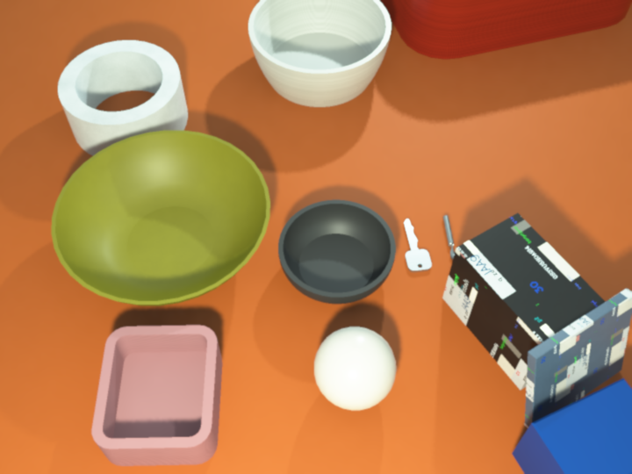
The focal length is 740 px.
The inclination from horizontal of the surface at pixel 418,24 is 90 deg.
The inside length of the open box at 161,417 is 74 mm.
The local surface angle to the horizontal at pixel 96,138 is 90 deg.
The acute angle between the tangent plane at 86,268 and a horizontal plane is 53 deg.
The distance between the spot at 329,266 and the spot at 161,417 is 172 mm.
